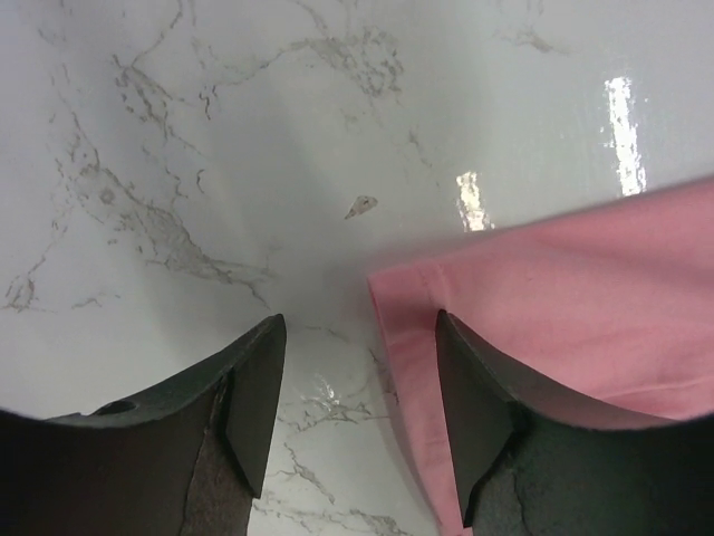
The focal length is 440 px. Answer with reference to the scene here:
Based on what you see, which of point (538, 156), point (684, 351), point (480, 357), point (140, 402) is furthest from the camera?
point (684, 351)

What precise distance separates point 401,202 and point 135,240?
3.38 inches

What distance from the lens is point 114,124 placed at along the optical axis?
126mm

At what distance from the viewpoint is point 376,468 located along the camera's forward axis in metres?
0.18

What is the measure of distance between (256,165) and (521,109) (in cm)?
8.8

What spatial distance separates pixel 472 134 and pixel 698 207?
0.10 metres

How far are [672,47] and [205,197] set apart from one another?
0.16 meters

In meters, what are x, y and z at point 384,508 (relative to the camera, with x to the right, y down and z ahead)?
(0.009, 0.104, 0.189)

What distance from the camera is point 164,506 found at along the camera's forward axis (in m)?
0.07

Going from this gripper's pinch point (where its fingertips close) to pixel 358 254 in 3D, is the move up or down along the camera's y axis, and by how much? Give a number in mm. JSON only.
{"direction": "up", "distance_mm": 24}

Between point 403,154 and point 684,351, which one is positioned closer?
point 403,154

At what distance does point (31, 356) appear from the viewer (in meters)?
0.14

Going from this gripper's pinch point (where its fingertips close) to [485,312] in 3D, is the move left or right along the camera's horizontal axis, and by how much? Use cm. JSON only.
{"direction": "right", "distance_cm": 4.6}

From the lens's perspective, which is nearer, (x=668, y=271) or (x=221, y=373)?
(x=221, y=373)

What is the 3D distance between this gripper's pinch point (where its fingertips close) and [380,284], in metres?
0.02

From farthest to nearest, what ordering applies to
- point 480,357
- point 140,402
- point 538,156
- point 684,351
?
1. point 684,351
2. point 538,156
3. point 480,357
4. point 140,402

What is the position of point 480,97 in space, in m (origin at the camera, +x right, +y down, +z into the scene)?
(0.038, -0.055, 0.140)

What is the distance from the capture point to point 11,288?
13.5 centimetres

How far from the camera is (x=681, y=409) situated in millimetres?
175

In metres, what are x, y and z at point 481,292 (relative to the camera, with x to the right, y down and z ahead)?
(0.042, 0.008, 0.156)

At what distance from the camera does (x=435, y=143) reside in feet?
0.47

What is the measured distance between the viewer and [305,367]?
0.16 metres

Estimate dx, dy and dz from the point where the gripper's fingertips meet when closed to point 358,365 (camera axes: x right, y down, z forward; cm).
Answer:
(0.0, 1.7, 1.5)

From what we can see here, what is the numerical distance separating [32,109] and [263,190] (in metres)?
0.07

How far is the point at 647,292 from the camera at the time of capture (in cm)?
16.9

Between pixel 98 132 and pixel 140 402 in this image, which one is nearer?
pixel 140 402

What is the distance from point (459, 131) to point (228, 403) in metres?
0.11
